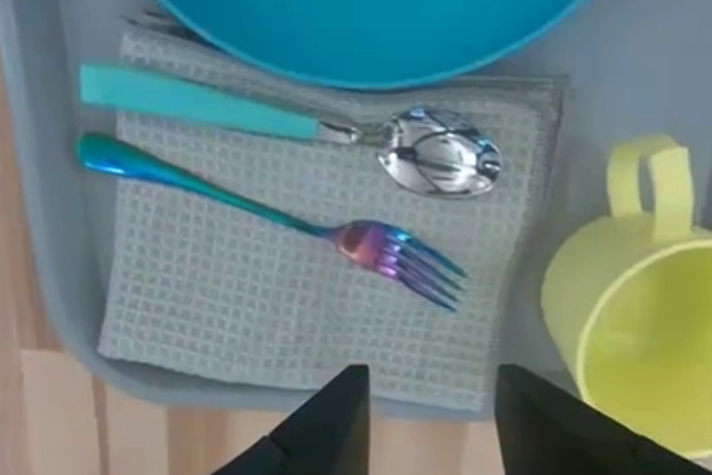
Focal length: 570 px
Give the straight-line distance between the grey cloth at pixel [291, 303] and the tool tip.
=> 0.183m.
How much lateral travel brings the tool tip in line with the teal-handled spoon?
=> 0.051m left.
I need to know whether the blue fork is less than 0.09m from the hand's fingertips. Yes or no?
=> No.
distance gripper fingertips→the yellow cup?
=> 0.176m.
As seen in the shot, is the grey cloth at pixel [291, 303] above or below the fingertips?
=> Above.
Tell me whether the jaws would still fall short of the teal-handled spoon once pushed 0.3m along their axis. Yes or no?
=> No.
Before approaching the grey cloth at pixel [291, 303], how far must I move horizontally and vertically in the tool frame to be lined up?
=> 0.055m left; 0.051m down.
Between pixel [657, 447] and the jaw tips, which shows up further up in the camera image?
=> The jaw tips.
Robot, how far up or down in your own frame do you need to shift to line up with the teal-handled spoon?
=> 0.033m up.
